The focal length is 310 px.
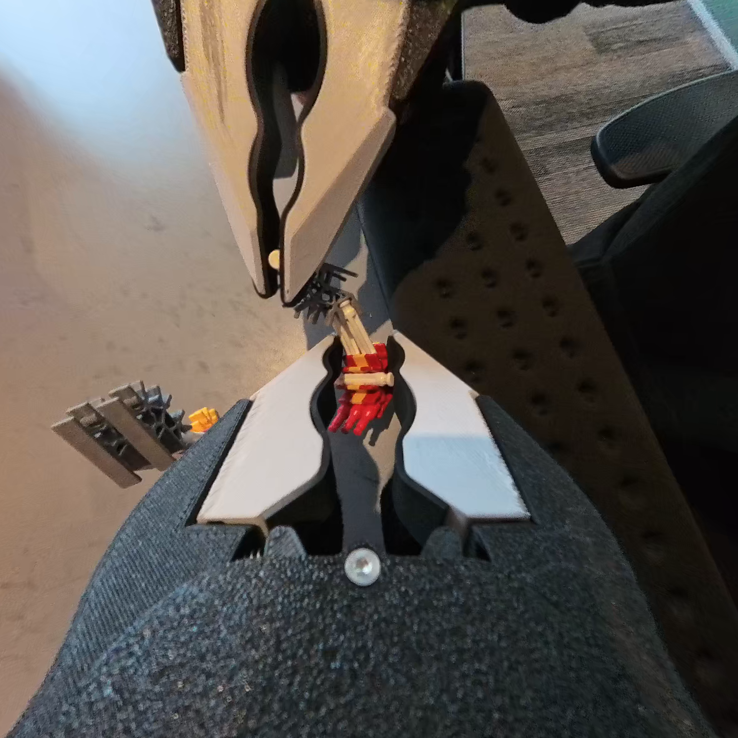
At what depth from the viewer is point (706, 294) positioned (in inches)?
6.31

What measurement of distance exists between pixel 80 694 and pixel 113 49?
1.123 ft

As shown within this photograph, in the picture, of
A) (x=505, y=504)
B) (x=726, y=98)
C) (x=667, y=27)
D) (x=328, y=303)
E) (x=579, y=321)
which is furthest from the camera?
(x=667, y=27)

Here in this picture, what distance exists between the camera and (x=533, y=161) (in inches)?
41.86

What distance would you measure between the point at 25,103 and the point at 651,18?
2.047 metres

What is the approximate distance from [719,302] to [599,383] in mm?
81

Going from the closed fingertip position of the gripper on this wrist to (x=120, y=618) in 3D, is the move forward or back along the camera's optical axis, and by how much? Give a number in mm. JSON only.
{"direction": "back", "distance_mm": 103}

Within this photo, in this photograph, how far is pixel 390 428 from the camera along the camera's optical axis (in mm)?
157

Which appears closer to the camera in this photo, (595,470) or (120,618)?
(120,618)

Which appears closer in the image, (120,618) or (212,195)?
(120,618)

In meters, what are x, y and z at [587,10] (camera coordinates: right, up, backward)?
(0.859, 1.411, -1.217)

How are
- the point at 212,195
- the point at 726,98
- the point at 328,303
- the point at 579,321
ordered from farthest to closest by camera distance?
1. the point at 726,98
2. the point at 212,195
3. the point at 579,321
4. the point at 328,303

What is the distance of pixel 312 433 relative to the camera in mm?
81

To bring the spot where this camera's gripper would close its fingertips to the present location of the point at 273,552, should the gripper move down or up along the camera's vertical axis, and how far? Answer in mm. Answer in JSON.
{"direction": "down", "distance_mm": 49}

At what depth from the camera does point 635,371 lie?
0.634 ft

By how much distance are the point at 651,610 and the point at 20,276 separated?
1.137 ft

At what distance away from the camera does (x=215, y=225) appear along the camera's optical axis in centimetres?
18.3

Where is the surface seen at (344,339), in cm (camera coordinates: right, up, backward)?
(-1.0, 1.3, -13.2)

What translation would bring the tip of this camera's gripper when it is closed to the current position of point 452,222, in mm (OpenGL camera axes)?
(43, 60, -8)

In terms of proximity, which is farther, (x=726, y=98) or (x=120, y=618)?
(x=726, y=98)

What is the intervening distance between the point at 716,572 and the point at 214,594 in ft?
0.617

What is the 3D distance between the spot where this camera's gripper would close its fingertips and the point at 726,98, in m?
0.457

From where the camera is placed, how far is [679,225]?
7.02 inches

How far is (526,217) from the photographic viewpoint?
0.162 meters

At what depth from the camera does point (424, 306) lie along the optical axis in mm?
149

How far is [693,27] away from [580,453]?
2077 millimetres

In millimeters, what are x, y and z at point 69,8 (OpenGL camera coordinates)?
(-214, 257, -221)
